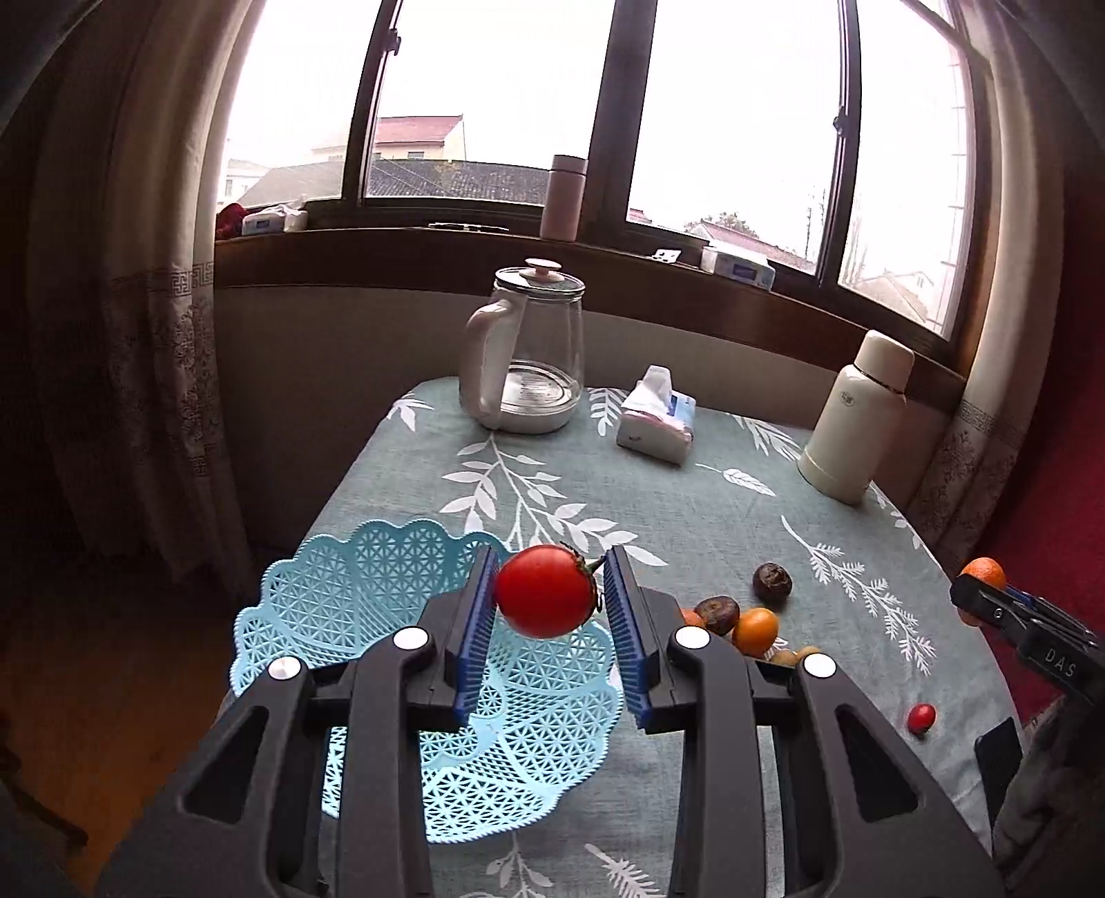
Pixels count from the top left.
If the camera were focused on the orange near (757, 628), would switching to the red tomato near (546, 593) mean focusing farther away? no
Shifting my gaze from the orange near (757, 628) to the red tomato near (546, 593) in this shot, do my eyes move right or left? left
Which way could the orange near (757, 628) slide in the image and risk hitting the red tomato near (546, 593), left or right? left
